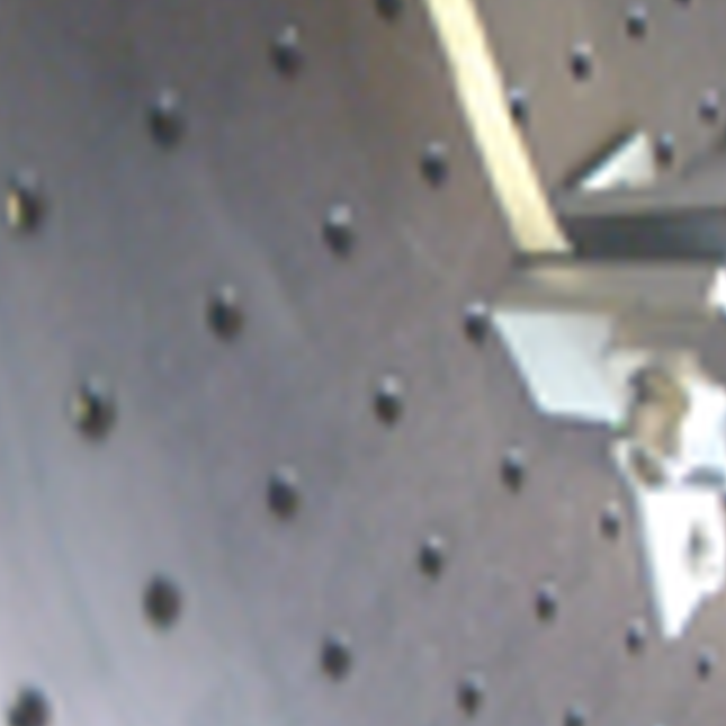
(1) How far does the camera sit from point (129, 291)? Round it.
Solution: 13 centimeters
(2) How far off is point (192, 425) from whoever took this picture? Round it.
Solution: 14 centimeters
(3) How far into the scene is point (613, 685), counting from the camera? Round it.
Solution: 20 centimeters
(4) What depth would a depth sensor at the camera report for point (300, 76)? Round it.
Solution: 15 centimeters
(5) please estimate depth for point (121, 596)
Round it.
Solution: 13 centimeters
(6) What's the camera's distance to point (560, 479)? Round it.
Solution: 19 centimeters
(7) i need the depth for point (13, 631)
Round it.
Solution: 12 centimeters
